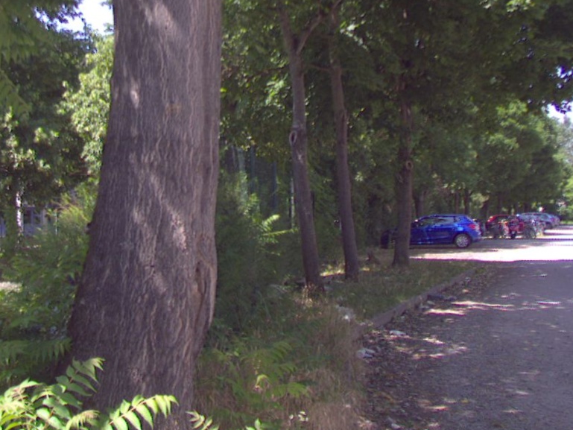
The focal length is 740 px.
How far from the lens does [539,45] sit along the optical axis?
16.1m

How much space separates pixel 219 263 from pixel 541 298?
1079cm

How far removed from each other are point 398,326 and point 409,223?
7639 mm

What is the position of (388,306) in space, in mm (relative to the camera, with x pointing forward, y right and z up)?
(10163, 1275, -1163)

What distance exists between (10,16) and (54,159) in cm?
1471

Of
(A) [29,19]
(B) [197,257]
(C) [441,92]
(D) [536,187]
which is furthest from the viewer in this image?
(D) [536,187]

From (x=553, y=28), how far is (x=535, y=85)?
2.42 metres

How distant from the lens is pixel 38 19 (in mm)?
3733

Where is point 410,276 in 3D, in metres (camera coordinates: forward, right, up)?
(15.05, 2.29, -1.15)

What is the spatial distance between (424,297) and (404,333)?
3224 millimetres

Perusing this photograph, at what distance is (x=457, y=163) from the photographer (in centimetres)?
3532

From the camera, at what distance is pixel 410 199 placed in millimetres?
16937

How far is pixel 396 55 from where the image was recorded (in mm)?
12731

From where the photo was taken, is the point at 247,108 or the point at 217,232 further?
the point at 247,108

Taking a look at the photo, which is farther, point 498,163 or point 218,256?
point 498,163

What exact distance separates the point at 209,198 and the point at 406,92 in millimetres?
13574

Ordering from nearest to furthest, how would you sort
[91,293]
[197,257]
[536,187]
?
[197,257]
[91,293]
[536,187]

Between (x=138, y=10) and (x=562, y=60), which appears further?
(x=562, y=60)

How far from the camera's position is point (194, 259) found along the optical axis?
278 cm

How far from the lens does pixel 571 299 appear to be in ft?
41.3

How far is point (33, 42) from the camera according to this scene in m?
3.73

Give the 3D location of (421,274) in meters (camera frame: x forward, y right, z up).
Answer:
(15.27, 2.52, -1.12)

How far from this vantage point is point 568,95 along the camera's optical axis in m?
17.5
